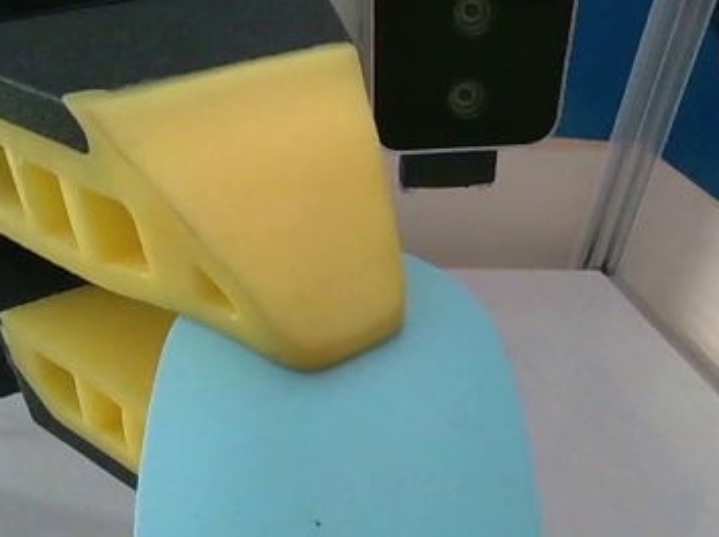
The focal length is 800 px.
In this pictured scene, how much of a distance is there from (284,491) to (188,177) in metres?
0.033

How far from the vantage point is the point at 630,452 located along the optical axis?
1.983 ft

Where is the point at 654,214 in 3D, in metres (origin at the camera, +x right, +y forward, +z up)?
(0.314, 0.844, 0.057)

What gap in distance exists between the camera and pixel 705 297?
76.7cm

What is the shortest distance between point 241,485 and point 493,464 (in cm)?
2.5

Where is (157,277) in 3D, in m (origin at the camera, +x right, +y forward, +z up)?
(-0.023, 0.092, -0.001)

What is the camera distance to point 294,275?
84 mm

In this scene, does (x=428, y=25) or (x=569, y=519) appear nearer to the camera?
(x=428, y=25)

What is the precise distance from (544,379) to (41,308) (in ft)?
1.951

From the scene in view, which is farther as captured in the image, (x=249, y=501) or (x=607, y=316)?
(x=607, y=316)

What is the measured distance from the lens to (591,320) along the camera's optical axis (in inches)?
30.63

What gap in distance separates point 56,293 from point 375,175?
0.217ft

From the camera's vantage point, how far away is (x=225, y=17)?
10.4cm

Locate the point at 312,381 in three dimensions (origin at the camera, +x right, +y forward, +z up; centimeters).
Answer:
(-0.5, 8.6, -1.2)

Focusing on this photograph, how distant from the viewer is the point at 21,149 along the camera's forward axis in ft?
0.317

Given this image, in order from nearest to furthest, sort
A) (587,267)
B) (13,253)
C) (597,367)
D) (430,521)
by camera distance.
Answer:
(430,521) < (13,253) < (597,367) < (587,267)

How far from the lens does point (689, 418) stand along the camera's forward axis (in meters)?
0.657

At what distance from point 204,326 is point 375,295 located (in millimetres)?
20

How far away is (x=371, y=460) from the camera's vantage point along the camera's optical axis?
0.080 m

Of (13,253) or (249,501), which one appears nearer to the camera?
(249,501)

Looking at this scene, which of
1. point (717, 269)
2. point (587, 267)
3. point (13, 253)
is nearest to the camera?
point (13, 253)

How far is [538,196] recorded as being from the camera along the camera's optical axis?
87.3 centimetres
